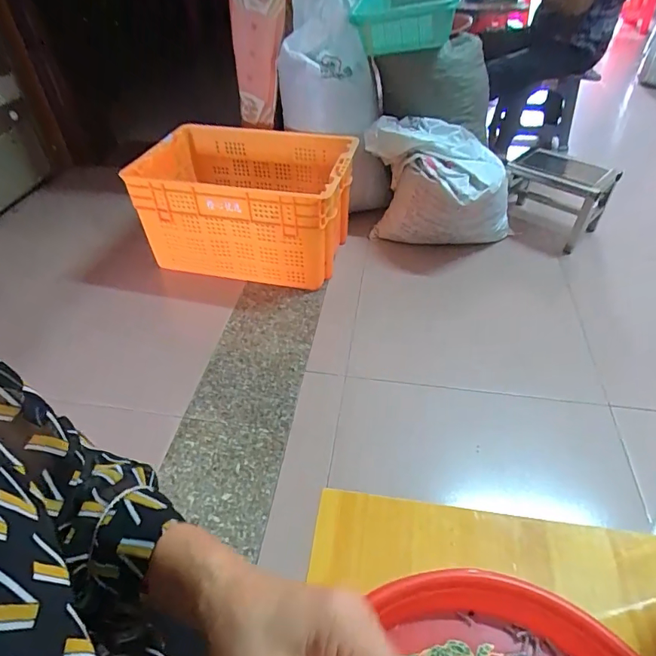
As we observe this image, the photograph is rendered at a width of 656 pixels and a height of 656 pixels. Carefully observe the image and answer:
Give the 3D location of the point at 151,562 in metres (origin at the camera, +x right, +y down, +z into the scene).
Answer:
(-0.102, 0.136, 0.261)

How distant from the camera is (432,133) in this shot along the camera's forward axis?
1.518m

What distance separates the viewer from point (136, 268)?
5.329 ft

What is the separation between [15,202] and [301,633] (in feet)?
6.467

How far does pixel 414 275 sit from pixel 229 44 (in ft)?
3.301

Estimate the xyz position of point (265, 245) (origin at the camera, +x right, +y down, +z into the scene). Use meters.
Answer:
(-0.179, -0.238, 1.296)

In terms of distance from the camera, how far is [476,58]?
4.888 feet

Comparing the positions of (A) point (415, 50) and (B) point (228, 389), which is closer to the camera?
(B) point (228, 389)

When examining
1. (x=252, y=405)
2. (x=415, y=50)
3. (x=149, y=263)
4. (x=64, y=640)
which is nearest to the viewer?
(x=64, y=640)

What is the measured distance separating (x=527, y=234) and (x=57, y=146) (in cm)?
194.8

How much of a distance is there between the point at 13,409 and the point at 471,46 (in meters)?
1.662

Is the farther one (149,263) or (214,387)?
(149,263)

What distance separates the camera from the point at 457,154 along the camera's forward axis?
1.451 m

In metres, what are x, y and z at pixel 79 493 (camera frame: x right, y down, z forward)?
(-0.159, 0.106, 0.288)

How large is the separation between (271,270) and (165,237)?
334mm

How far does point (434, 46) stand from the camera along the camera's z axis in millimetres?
1414

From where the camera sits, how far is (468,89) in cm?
153.8

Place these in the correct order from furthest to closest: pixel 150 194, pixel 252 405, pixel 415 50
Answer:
1. pixel 415 50
2. pixel 150 194
3. pixel 252 405

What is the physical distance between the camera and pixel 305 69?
1389 millimetres

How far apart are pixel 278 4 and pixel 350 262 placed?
2.521 feet

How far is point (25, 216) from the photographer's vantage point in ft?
5.498

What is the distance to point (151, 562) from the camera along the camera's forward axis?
0.855 ft

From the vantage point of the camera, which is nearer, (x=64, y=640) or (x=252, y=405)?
(x=64, y=640)
